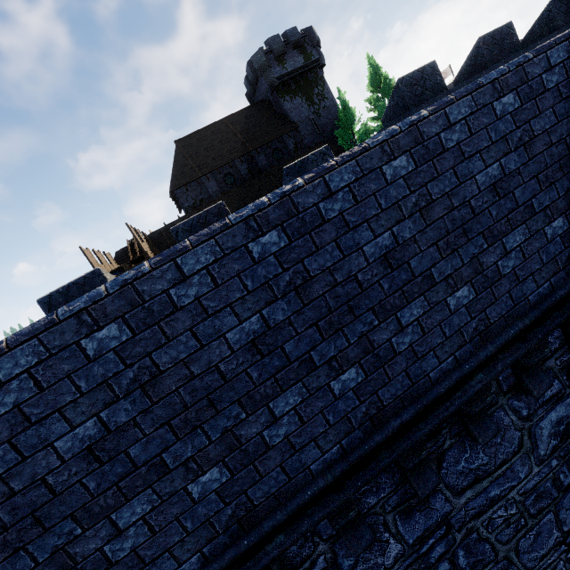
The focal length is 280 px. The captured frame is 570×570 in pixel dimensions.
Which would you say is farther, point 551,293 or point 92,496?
point 551,293

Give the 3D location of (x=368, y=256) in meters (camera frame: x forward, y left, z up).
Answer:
(2.74, -0.80, 0.28)

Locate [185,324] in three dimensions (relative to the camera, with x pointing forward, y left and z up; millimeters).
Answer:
(2373, 827, -330)

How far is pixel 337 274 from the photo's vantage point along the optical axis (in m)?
2.67

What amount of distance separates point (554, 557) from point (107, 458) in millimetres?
6218

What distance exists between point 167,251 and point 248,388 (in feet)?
4.48

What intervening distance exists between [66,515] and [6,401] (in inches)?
39.6

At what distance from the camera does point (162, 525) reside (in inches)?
94.0

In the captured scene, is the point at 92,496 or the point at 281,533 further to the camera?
the point at 281,533

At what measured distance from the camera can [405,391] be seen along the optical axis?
289 cm

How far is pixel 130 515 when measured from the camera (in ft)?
7.63

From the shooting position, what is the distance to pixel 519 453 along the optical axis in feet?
12.9

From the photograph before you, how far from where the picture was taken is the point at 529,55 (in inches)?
122

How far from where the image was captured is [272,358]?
255cm

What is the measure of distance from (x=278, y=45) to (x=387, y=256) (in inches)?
1426

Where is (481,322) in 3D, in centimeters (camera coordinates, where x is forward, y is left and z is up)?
(308, -212, -41)

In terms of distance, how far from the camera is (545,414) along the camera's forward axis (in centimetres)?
400

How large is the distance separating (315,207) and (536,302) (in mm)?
2811

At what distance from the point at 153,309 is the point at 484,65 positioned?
441 inches

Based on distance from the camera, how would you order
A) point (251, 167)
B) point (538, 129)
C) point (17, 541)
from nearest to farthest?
point (17, 541) < point (538, 129) < point (251, 167)

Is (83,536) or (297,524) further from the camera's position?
(297,524)

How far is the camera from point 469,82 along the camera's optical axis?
7.26 m

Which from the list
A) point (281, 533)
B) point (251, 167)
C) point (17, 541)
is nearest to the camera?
point (17, 541)
